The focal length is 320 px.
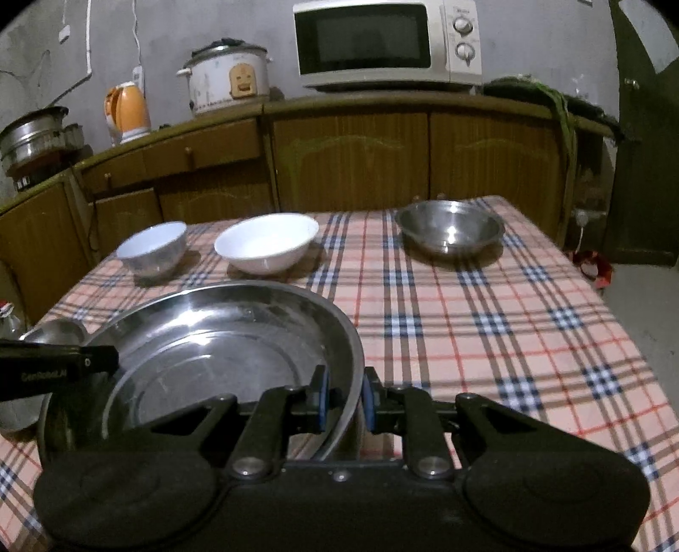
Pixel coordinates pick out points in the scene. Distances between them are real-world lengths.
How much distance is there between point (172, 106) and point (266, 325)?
1406 millimetres

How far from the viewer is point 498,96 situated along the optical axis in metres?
0.690

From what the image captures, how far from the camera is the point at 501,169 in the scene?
0.647 metres

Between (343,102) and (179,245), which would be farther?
(343,102)

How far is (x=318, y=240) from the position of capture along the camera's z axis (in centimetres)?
52.4

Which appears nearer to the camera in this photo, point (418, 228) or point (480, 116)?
point (418, 228)

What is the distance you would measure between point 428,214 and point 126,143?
89.6 centimetres

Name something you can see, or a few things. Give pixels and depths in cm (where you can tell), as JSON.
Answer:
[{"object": "dark door", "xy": [645, 127]}, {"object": "microwave", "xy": [382, 43], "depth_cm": 58.3}, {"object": "white bowl", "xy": [267, 244]}, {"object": "steel bowl", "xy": [449, 229], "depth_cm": 49.6}, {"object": "orange kettle", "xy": [127, 108], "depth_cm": 75.3}, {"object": "rice cooker", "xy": [226, 78], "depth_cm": 73.0}]

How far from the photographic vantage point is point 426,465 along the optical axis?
0.055 meters

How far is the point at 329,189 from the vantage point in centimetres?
74.3

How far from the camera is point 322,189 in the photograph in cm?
74.6

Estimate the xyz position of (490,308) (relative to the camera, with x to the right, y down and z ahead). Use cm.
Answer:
(17.6, 1.2, 34.4)

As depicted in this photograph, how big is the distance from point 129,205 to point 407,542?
43.35 inches

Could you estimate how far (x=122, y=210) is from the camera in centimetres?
83.6

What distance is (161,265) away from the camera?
0.429 metres

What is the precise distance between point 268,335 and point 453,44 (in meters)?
0.790

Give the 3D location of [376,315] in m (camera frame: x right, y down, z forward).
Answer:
(0.039, 0.020, 0.353)

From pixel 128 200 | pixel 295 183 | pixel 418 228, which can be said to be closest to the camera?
pixel 418 228
